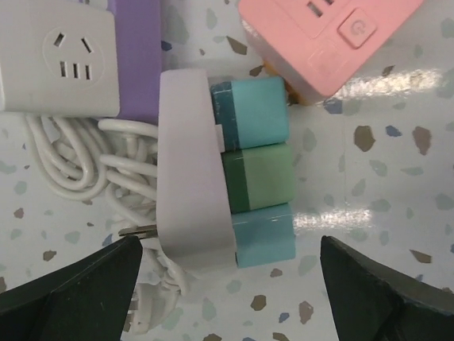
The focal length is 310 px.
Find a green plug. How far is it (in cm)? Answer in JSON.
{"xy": [261, 176], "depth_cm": 19.9}
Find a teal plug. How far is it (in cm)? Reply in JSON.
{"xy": [253, 110], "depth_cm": 18.6}
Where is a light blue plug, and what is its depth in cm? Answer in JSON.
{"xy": [265, 238], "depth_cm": 20.9}
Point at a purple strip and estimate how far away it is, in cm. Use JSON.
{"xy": [134, 47], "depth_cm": 18.6}
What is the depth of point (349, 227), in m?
0.238
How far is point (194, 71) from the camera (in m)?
0.196
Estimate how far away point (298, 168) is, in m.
0.234
